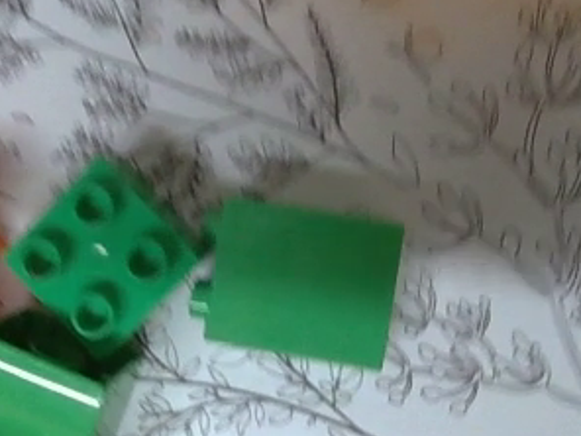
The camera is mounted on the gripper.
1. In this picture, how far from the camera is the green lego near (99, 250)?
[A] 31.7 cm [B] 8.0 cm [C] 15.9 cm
[C]
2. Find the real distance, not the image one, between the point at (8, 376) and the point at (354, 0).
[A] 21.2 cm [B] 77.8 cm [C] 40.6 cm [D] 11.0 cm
[D]
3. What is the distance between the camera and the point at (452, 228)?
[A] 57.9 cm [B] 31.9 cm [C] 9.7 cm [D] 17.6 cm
[D]
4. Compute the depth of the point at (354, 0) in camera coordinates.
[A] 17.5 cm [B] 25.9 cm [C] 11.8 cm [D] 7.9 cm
[A]
